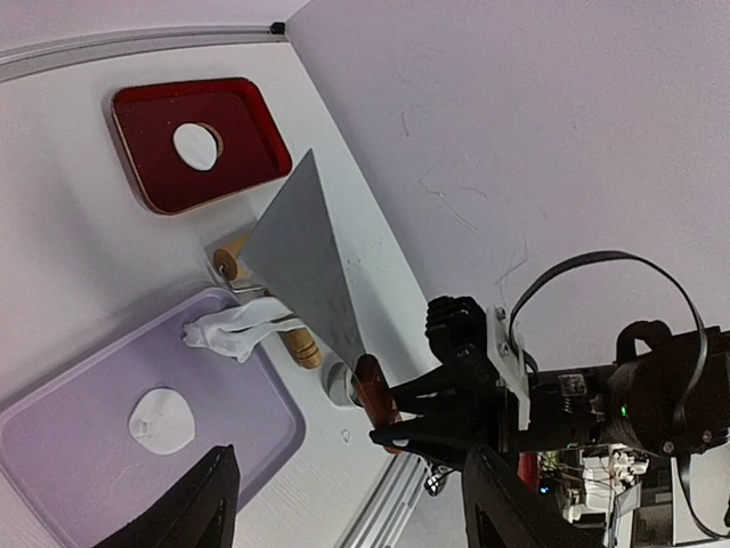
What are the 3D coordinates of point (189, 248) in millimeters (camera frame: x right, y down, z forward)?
(-186, -21, 410)

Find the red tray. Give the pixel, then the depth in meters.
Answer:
(143,137), 0.385 meters

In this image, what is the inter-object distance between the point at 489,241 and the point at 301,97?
42.9 centimetres

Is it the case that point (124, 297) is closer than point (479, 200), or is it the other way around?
point (124, 297)

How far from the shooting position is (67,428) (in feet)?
0.842

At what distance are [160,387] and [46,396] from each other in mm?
117

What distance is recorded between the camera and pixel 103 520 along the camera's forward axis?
0.249 m

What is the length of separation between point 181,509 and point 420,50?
686 millimetres

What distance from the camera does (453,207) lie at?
693 millimetres

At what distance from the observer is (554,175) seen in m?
0.579

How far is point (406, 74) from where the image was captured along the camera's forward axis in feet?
2.031

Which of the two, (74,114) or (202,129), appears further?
(202,129)

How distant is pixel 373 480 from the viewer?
0.531 meters

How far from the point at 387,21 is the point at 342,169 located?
0.928 feet

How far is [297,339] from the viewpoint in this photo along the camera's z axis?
0.468 metres

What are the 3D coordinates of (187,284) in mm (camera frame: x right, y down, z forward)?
(-183, 19, 397)

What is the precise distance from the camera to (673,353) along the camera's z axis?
0.465ft

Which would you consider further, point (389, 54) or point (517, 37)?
point (389, 54)
